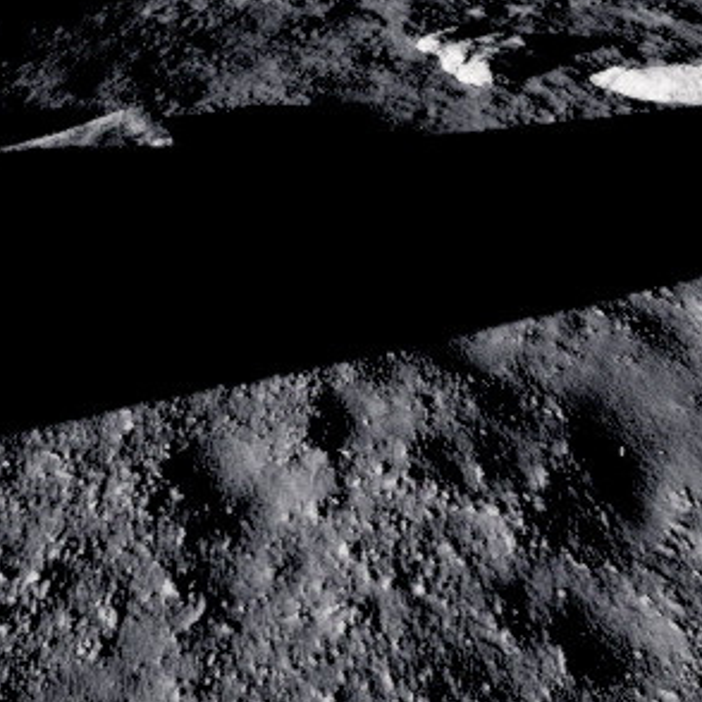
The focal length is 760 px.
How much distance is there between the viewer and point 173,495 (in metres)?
5.44

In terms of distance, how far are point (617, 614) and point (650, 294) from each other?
3120mm

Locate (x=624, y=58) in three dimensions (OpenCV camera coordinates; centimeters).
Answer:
(431, -462, 1123)

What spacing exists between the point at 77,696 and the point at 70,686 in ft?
0.26

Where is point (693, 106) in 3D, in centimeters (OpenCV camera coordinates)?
(459, -328, 955)

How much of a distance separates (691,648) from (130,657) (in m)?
3.06

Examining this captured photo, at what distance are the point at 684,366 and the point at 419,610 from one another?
2.84m

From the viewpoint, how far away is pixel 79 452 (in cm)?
584

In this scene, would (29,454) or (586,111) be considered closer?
(29,454)

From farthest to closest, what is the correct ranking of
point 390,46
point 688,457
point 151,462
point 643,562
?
1. point 390,46
2. point 151,462
3. point 688,457
4. point 643,562

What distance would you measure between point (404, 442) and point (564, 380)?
53.3 inches

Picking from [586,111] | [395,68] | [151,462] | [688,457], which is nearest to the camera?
[688,457]

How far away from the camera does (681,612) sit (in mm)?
4381

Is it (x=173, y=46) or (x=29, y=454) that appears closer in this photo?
(x=29, y=454)

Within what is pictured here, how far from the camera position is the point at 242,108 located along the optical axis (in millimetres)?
11064

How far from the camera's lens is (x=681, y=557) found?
15.2 ft

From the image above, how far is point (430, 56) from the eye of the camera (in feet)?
39.9

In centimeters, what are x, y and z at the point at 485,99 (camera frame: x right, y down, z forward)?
(195, -364, 1046)

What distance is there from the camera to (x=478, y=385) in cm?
592

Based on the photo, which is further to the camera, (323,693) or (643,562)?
(643,562)

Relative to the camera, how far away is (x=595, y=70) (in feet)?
35.8

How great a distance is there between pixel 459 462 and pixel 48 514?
9.08 ft
